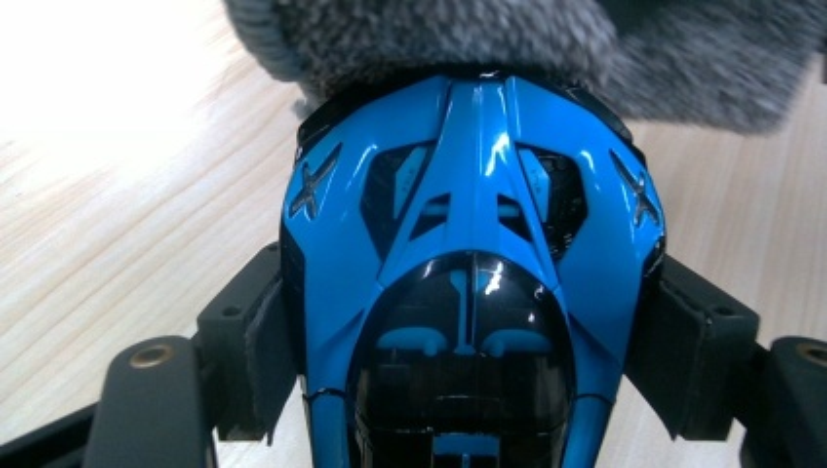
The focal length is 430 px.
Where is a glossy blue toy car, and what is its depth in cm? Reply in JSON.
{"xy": [474, 229], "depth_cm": 6.4}
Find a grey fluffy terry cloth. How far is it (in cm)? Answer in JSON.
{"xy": [685, 61], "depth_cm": 9.1}
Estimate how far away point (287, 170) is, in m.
0.214
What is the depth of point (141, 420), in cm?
5.0
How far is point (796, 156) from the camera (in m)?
0.266
